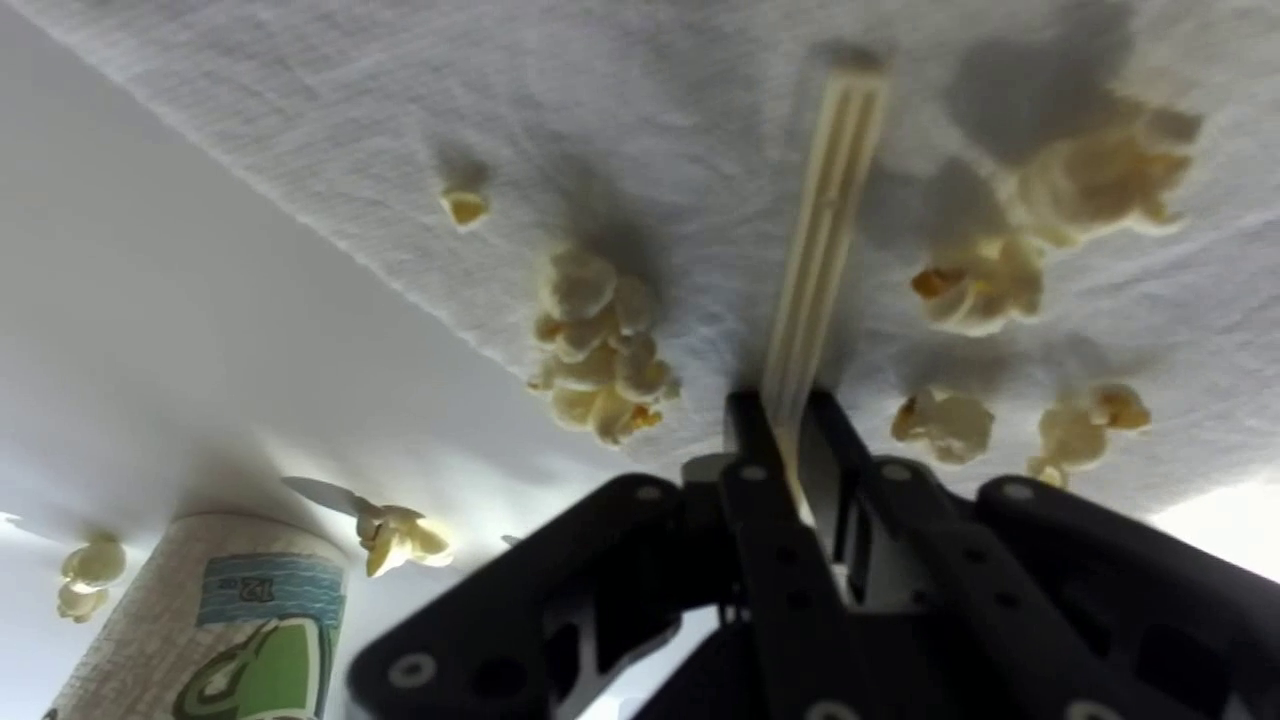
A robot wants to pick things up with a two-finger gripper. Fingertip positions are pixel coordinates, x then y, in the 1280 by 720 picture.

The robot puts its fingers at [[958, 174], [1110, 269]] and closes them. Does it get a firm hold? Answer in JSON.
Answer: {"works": true}

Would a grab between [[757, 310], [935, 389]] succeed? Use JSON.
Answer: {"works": false, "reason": "misses"}

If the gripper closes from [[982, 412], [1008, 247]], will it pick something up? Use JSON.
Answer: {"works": false, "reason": "blocked"}

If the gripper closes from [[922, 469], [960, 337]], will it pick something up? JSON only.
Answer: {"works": true}

